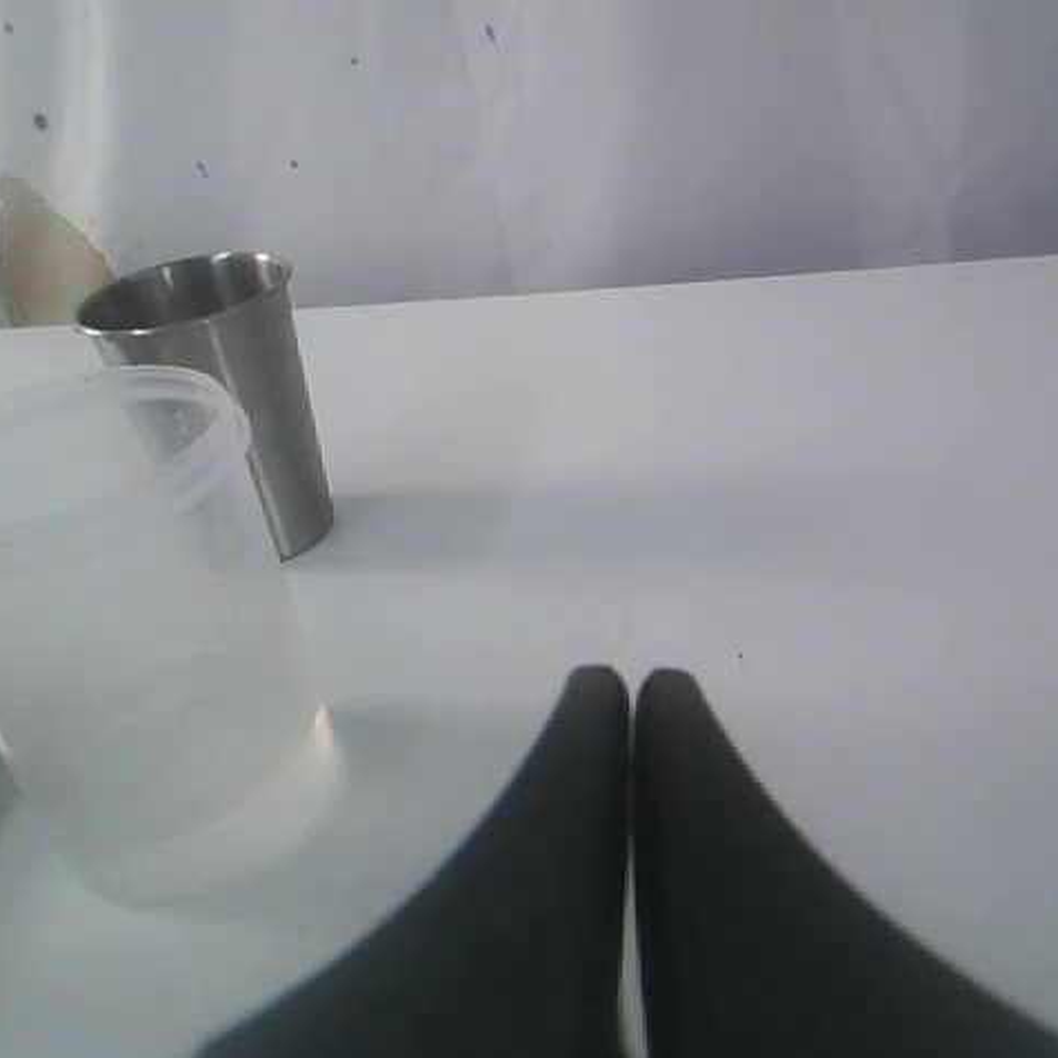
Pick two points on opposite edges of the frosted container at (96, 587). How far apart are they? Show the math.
Real size: about 14.8 cm
Opposite edges: (43, 385), (185, 894)
Size in pixels = sqrt((185 - 43)^2 + (894 - 385)^2) = 528 px
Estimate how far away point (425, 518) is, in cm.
49.9
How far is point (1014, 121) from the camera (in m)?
0.683
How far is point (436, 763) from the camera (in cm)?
35.5
